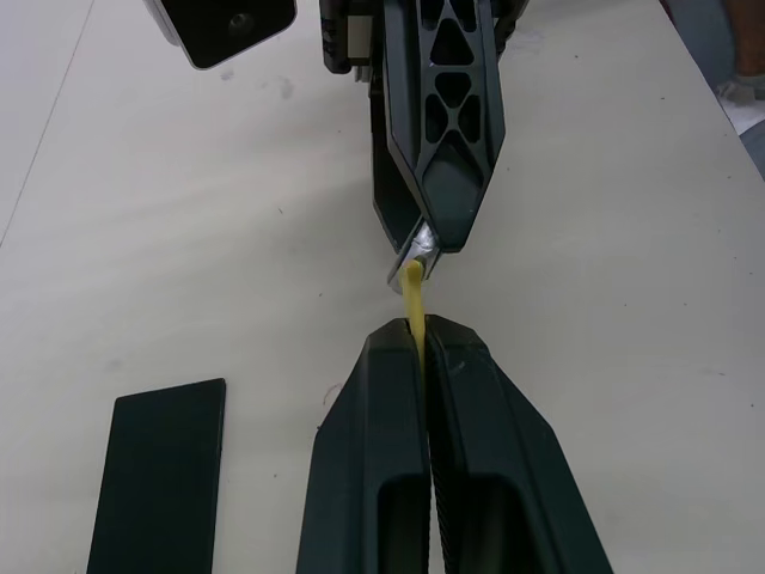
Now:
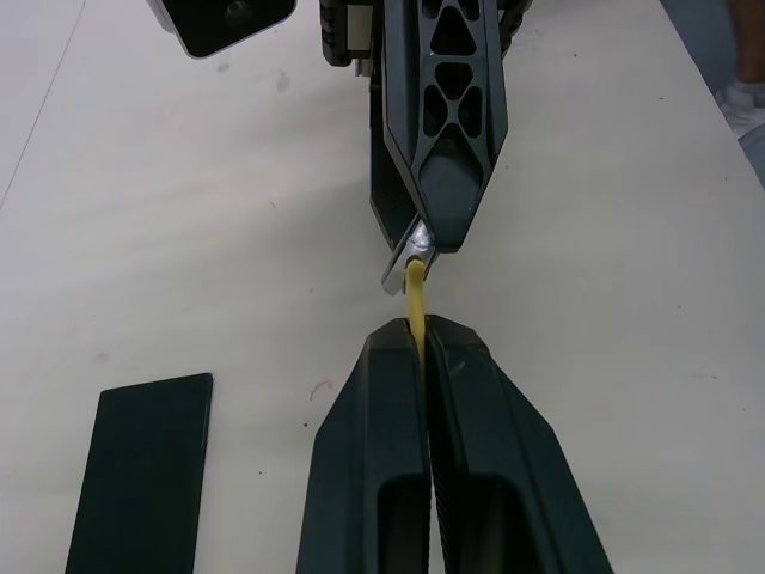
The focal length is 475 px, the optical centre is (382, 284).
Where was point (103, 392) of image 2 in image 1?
[118, 399]
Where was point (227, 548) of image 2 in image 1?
[244, 548]
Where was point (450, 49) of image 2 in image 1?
[449, 59]
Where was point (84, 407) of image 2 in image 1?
[99, 413]
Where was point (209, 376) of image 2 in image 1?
[222, 381]
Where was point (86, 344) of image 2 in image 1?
[100, 352]
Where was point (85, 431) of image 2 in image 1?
[101, 437]
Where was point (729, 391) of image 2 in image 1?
[732, 386]
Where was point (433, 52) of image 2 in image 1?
[433, 62]
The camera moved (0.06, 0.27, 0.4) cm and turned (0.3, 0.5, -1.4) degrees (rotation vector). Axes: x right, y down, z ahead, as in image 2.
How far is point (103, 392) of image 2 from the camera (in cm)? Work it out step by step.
Same point in image 1: (118, 399)
Lens distortion: small
Corrected for the turn = (118, 399) rotated by (-0.3, -0.5, 1.4) degrees = (109, 396)
Disparity in x = 109 - 103 = 6 px, too small to triangulate
Depth by eye ≈ 23.3 cm
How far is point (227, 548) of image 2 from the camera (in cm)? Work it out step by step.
Same point in image 1: (244, 548)
Lens distortion: small
Corrected for the turn = (244, 548) rotated by (-0.3, -0.5, 1.4) degrees = (233, 548)
Disparity in x = 233 - 227 = 6 px, too small to triangulate
Depth by eye ≈ 18.3 cm
